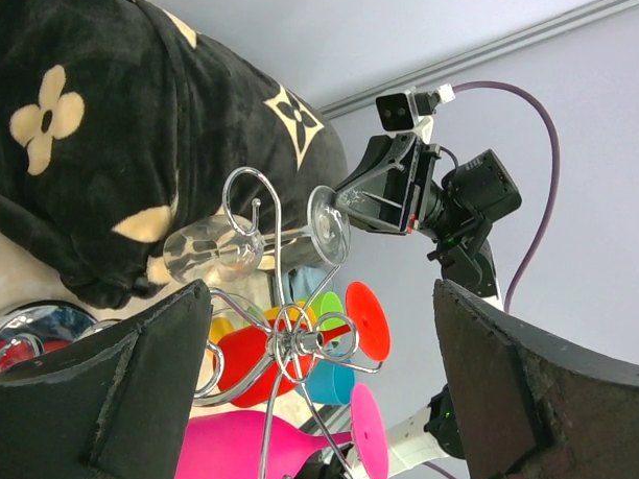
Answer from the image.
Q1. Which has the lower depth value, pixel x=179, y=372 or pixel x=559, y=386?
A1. Pixel x=559, y=386 is closer to the camera.

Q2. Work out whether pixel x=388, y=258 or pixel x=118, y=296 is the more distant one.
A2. Pixel x=388, y=258.

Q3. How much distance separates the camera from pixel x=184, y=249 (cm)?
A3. I'd estimate 40.5 centimetres.

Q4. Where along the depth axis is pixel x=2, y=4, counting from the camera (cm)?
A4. About 42.5 centimetres from the camera.

